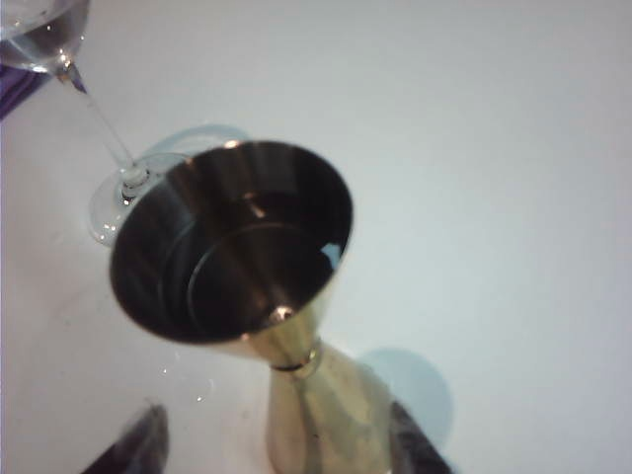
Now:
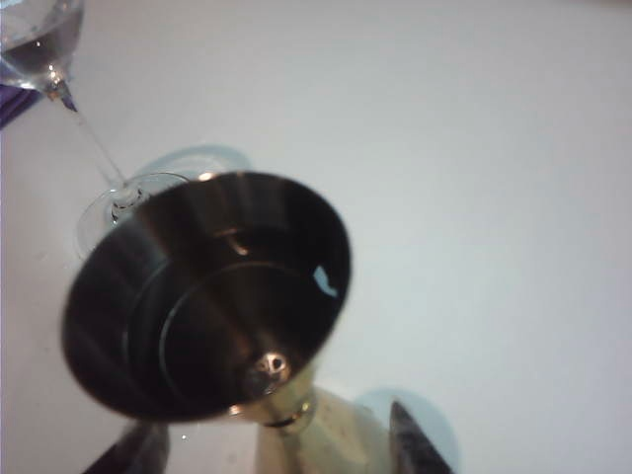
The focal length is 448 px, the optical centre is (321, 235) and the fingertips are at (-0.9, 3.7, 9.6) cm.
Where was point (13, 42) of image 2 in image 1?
[25, 27]
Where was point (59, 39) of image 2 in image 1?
[69, 23]
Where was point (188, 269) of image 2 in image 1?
[211, 228]
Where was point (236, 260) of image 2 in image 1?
[253, 221]
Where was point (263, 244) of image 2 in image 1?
[276, 207]
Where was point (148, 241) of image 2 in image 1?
[179, 201]
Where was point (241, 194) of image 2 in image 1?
[257, 161]
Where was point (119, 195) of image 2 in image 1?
[129, 175]
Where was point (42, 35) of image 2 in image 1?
[53, 19]
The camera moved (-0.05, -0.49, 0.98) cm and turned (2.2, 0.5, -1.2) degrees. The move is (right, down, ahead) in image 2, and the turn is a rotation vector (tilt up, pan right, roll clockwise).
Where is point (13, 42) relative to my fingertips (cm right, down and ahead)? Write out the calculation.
Match in image 1: (25, 27)
Lens distortion: small
Corrected for the turn = (25, 27) rotated by (-2.2, -0.5, 1.2) degrees = (29, 40)
Parallax in x = 29 - 13 = 16 px
Pixels from centre = 29 - 321 = -292 px
Depth = (focal length * move right - pixels from centre * move ahead) / parallax = (448 * (-0.05) - (-292) * 0.98) / 16 = (-22.4 - (-286.16)) / 16 = 263.76 / 16 = 16.5 cm
Right of the camera = (x - centre x) * depth / focal length = (13 - 321) * 16.5 / 448 = -11.3 cm
Down from the camera = (y - centre y) * depth / focal length = (42 - 235) * 16.5 / 448 = -7.1 cm
Offset = (right, down, depth) - fingertips = (-11.3, -7.1, 16.5) - (-0.9, 3.7, 9.6) = (-10.4, -10.8, 6.9) cm
Between the fingers? no
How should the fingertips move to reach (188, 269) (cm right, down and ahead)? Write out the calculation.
Match in image 1: (211, 228)
Lens distortion: small
Corrected for the turn = (211, 228) rotated by (-2.2, -0.5, 1.2) degrees = (207, 243)
Parallax in y = 243 - 269 = -26 px
Pixels from centre = 243 - 235 = 8 px
Depth = (focal length * move down - pixels from centre * move ahead) / parallax = (448 * (-0.49) - 8 * 0.98) / (-26) = (-219.52 - 7.84) / (-26) = -227.36 / (-26) = 8.7 cm
Right of the camera = (x - centre x) * depth / focal length = (188 - 321) * 8.7 / 448 = -2.6 cm
Down from the camera = (y - centre y) * depth / focal length = (269 - 235) * 8.7 / 448 = 0.7 cm
Offset = (right, down, depth) - fingertips = (-2.6, 0.7, 8.7) - (-0.9, 3.7, 9.6) = (-1.7, -3.0, -0.9) cm
Between the fingers? no
